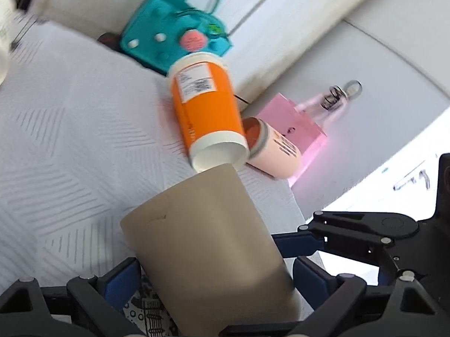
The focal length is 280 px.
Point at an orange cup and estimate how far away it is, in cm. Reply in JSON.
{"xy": [206, 106], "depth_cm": 26.9}
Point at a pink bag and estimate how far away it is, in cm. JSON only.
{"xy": [303, 122], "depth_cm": 94.6}
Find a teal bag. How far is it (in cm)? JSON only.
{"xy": [166, 29], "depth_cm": 66.3}
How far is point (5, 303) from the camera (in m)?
0.068
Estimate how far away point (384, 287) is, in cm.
8.6
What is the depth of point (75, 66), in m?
0.242
